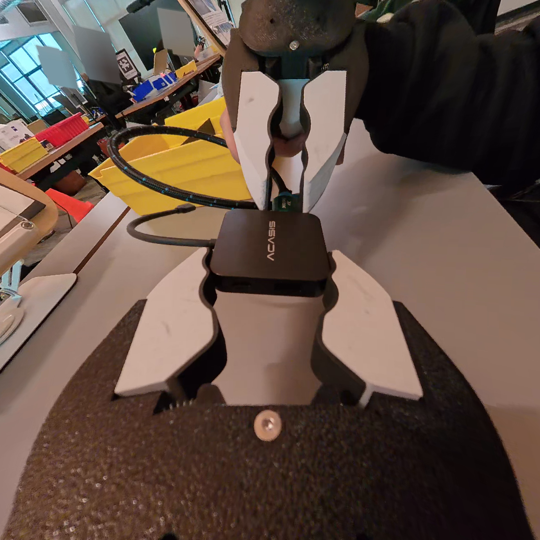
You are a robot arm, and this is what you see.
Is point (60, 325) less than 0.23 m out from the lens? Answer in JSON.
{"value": false}
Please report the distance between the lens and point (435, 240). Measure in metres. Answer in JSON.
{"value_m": 0.205}
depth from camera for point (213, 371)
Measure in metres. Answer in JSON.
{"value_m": 0.073}
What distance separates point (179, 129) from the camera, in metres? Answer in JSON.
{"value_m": 0.203}
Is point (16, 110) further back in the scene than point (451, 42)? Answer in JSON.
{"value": true}
